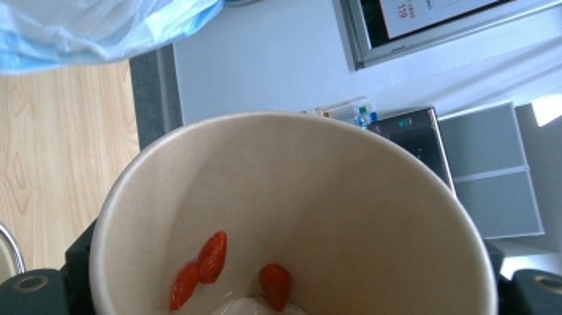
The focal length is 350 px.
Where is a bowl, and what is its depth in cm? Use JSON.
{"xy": [330, 206], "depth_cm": 10.5}
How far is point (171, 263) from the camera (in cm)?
9.8
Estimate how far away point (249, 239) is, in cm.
12.3
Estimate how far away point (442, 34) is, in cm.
123.1
